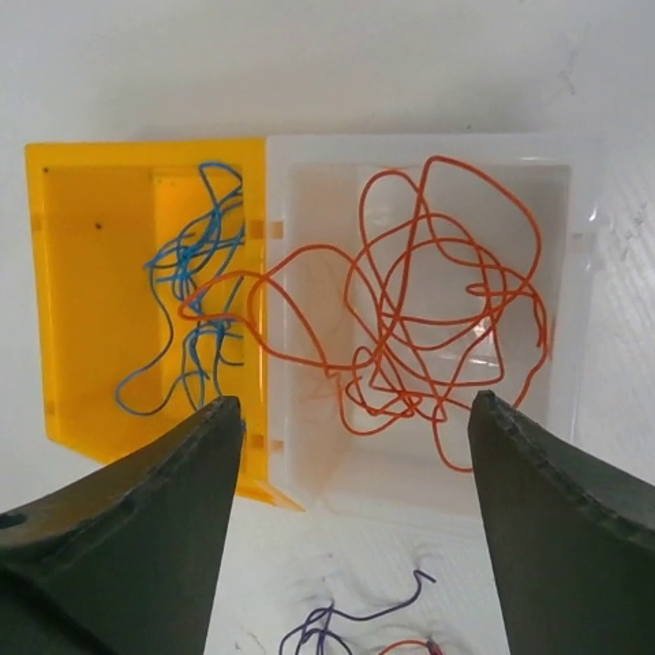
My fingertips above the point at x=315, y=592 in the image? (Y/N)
Y.
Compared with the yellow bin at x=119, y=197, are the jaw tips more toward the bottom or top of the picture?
The jaw tips are nearer the bottom of the picture than the yellow bin at x=119, y=197.
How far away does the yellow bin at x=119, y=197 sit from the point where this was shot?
The yellow bin sits about 306 mm away.
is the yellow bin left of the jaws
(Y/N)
Y
